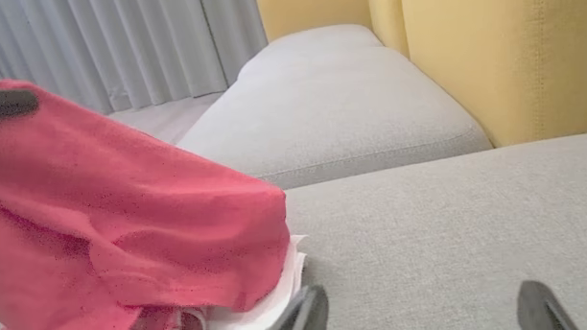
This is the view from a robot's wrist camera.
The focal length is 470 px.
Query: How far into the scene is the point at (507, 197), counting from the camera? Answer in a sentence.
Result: The picture puts the point at (507, 197) at a depth of 36.1 centimetres.
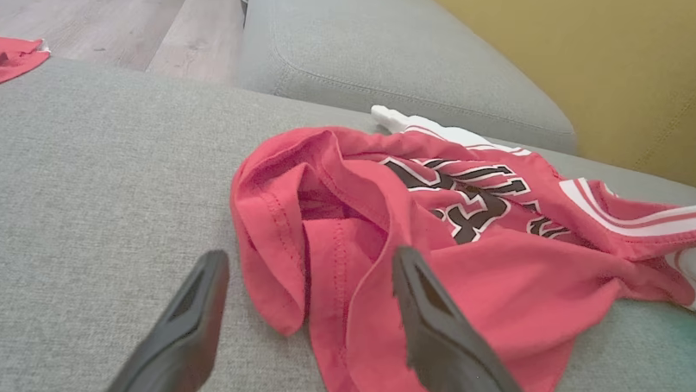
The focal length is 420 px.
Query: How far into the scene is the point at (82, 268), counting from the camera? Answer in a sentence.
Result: The picture puts the point at (82, 268) at a depth of 17.8 centimetres.
